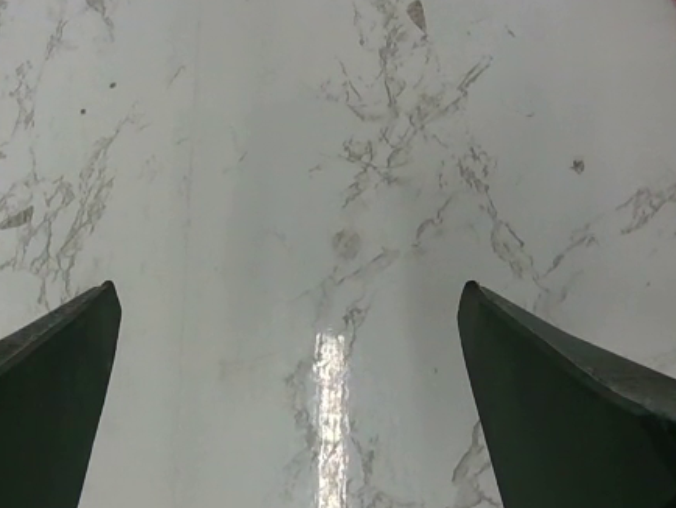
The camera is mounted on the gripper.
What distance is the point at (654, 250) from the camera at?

about 227 millimeters

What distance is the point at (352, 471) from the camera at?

about 253 millimeters

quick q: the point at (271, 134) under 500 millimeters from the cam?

yes

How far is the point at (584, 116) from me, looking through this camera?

about 239 millimeters

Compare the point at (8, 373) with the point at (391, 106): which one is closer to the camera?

the point at (8, 373)

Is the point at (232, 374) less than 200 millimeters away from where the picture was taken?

no

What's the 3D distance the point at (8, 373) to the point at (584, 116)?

about 220 millimeters

